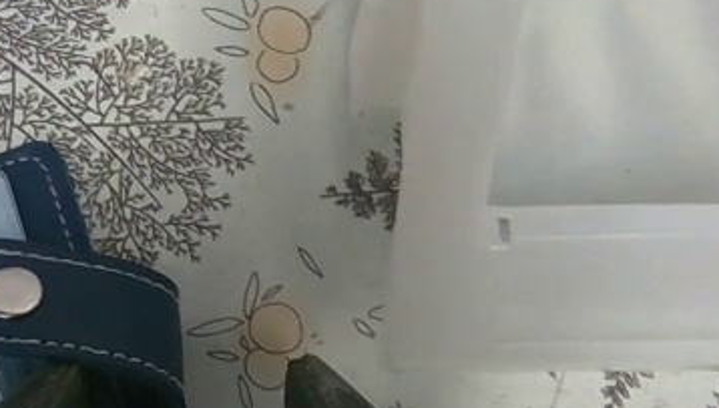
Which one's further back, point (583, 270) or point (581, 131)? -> That's point (581, 131).
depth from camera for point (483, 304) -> I'd say 12.5 cm.
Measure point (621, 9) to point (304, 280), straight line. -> About 8.3 cm.
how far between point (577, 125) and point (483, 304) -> The distance is about 6.5 cm.
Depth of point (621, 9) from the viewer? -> About 18.6 cm from the camera.
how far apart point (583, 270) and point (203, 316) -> Around 6.8 cm.
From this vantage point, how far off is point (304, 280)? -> I'd estimate 16.4 cm.
